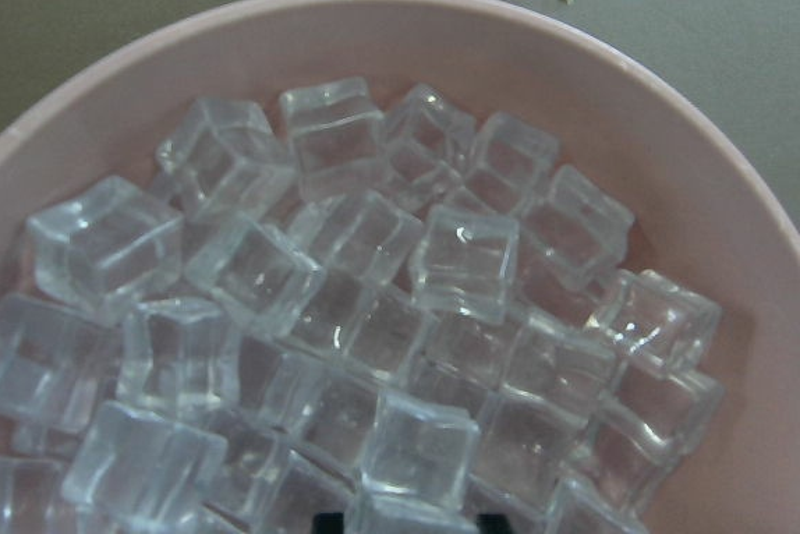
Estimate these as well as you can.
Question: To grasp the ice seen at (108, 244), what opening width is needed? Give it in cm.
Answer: 3.2 centimetres

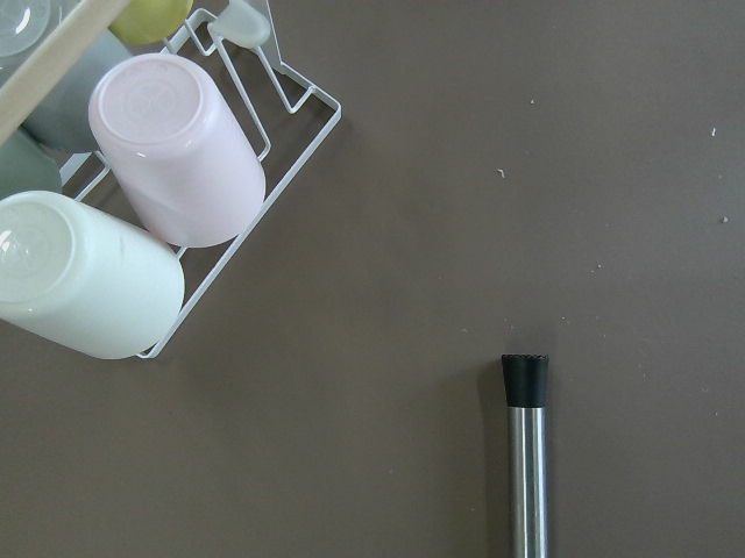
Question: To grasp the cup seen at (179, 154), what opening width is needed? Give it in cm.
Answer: 6.1 centimetres

